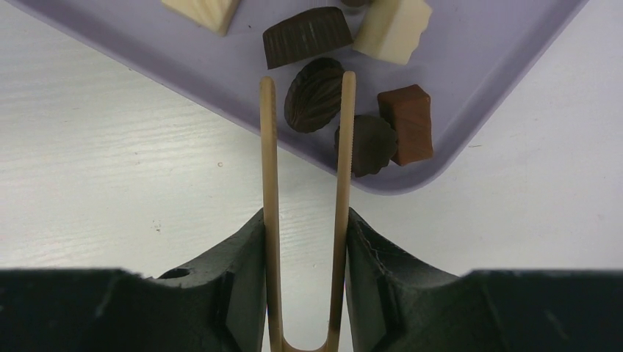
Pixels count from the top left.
Should the gripper move to the right or to the left in order to pull away from the cream-white chocolate @ 394,25?
(A) left
(B) right
A
To back off from the lavender tray @ 487,37, should the gripper slide right or left?
(A) left
(B) right
A
Along the gripper's pointing axis, does a displacement of 10 centimetres leave the fingertips short of the plane level with the lavender tray @ 487,37?
(A) No
(B) Yes
A
Would a 6 centimetres forward shift leave the gripper's fingertips beyond the cream-white chocolate @ 394,25?
(A) Yes
(B) No
A
